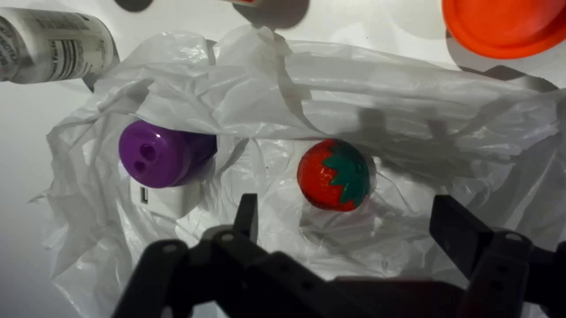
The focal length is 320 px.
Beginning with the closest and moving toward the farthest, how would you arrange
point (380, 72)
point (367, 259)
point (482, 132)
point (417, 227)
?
point (482, 132) → point (380, 72) → point (417, 227) → point (367, 259)

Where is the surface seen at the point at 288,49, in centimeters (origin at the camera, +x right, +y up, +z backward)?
(0.2, 7.0, -20.2)

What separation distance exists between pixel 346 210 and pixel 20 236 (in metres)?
0.423

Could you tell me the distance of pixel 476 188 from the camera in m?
0.188

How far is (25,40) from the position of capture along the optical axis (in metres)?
0.194

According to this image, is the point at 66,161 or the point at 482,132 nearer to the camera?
the point at 482,132

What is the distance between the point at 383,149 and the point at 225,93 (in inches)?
3.87

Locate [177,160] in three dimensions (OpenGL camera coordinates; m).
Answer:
(-0.067, 0.001, -0.204)

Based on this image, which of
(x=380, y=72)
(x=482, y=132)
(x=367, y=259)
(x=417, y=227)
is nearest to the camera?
(x=482, y=132)

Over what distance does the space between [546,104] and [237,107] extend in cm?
14.8

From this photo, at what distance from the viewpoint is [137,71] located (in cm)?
18.1

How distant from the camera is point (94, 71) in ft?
0.809

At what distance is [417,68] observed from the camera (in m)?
0.185

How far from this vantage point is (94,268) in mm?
238

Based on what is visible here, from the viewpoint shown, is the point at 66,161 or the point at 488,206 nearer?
the point at 488,206

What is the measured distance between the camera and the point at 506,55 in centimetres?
12.7

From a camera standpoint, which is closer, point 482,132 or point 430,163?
point 482,132

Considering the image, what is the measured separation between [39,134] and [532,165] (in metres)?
0.399

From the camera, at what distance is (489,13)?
0.408 feet

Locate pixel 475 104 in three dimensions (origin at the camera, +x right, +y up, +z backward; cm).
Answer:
(9.7, 2.9, -16.5)

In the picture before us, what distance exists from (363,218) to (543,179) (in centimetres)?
10.3

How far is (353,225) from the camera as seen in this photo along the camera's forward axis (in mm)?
233

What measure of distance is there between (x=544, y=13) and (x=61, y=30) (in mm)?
261
